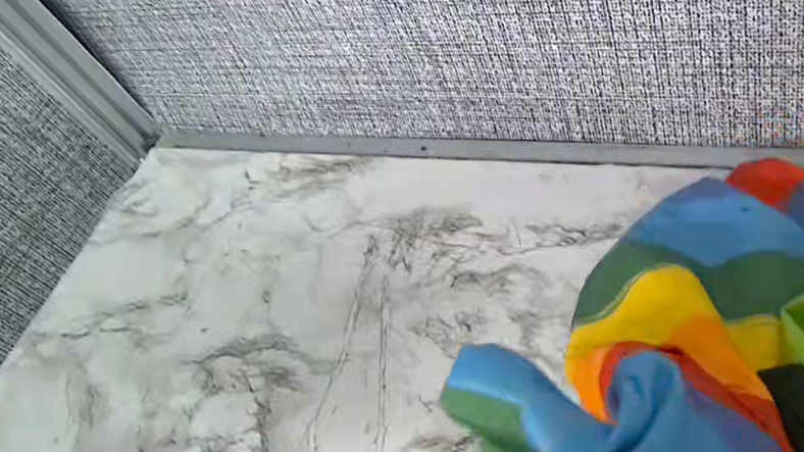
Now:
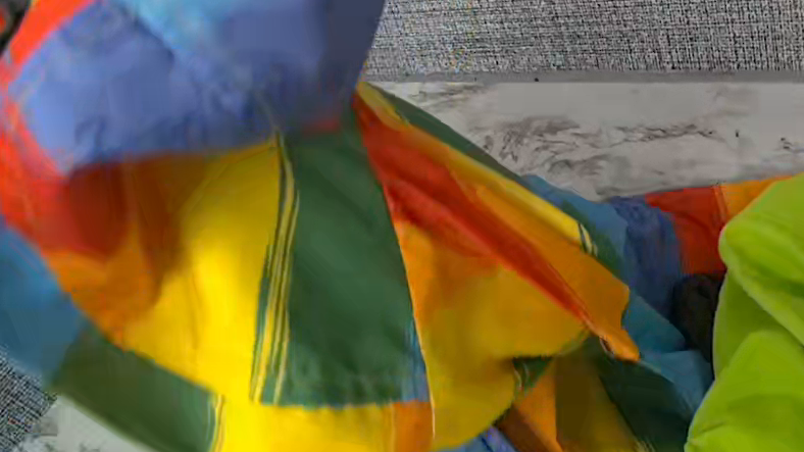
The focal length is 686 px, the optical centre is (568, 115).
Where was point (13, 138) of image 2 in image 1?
moved
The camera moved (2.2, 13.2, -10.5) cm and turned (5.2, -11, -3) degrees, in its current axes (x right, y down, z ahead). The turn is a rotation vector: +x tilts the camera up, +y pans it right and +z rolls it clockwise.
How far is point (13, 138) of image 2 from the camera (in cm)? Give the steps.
In image 1: it moved, so can't triangulate
Depth ≈ 15.5 cm
